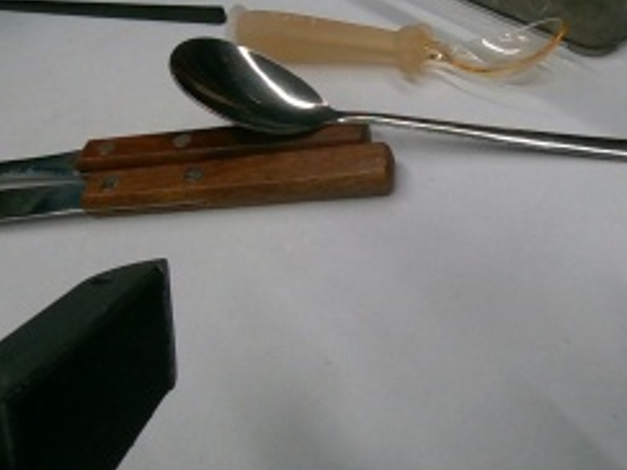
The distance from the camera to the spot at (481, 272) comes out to 14.5 centimetres.
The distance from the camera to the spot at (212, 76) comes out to 17.5 centimetres.
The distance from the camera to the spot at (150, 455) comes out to 13.2 centimetres.
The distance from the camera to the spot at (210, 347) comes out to 14.8 centimetres.
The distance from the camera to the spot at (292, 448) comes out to 12.6 centimetres.
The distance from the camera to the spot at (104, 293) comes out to 8.1 centimetres.
